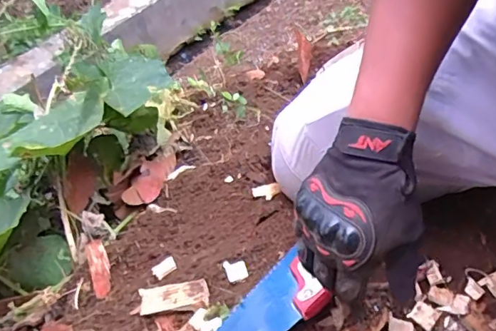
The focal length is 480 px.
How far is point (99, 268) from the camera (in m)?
0.680
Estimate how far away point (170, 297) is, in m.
0.629
